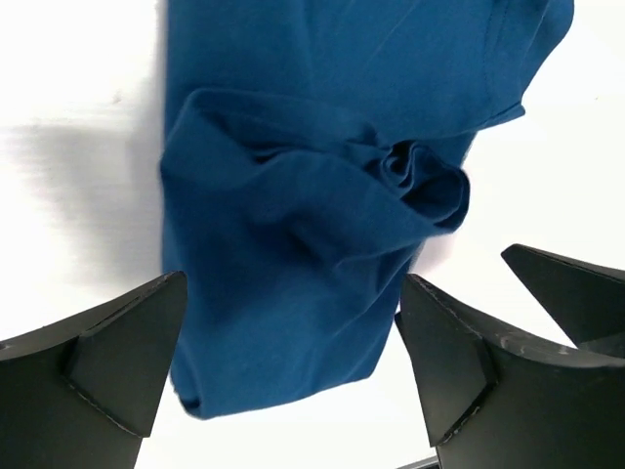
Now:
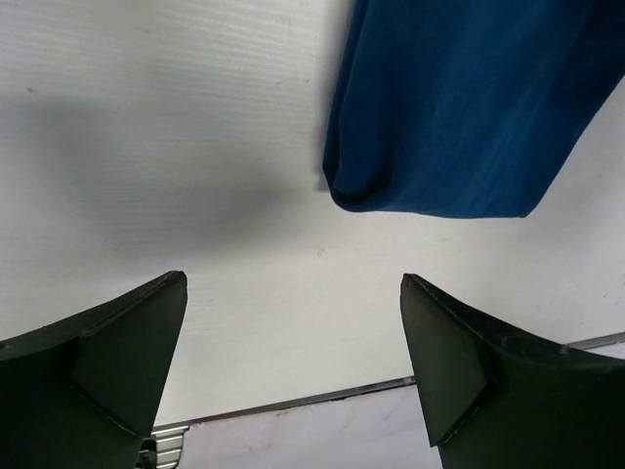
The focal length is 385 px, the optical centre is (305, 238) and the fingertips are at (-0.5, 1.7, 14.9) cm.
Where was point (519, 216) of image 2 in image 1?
[357, 379]
